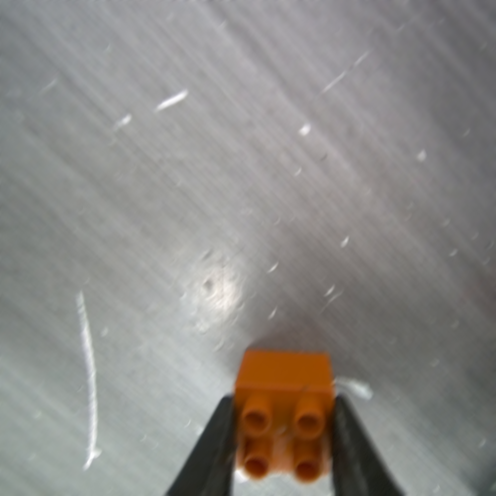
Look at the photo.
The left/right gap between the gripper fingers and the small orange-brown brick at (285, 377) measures 0.1 cm left.
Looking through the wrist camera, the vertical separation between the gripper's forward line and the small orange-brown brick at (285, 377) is 1.5 cm up.
